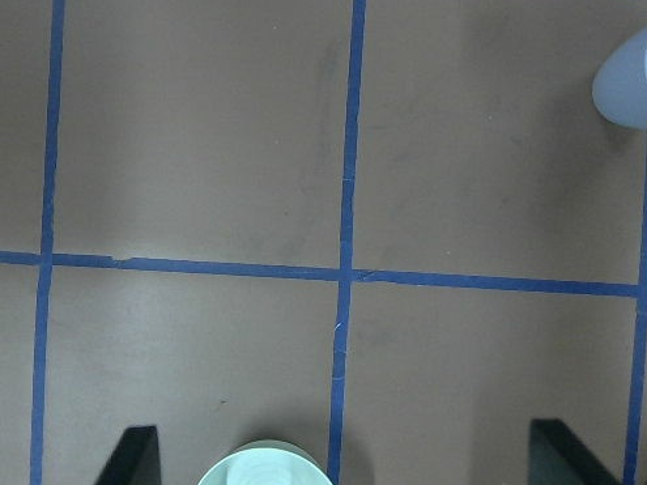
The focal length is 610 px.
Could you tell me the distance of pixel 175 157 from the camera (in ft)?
1.550

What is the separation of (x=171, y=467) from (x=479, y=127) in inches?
14.25

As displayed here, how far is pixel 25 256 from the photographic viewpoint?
0.476 metres

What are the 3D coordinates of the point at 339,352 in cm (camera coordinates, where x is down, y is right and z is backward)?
(8.6, 1.2, -48.4)

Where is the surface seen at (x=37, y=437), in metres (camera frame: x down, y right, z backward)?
(0.158, -0.231, -0.486)

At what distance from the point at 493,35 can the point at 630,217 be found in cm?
17.6

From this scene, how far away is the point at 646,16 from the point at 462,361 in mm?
301

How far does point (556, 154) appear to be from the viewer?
47.5 centimetres

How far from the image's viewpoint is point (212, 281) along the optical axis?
0.479 metres

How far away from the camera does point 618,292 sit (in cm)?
48.3

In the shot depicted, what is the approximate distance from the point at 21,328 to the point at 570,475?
1.505 feet

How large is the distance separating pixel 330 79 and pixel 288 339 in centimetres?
20.7

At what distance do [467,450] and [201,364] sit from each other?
0.220m

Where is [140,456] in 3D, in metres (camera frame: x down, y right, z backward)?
(0.046, -0.039, -0.129)

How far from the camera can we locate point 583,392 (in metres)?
0.488

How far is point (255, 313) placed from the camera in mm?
481

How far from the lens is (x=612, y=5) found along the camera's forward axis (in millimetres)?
468

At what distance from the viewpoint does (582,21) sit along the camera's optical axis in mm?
468
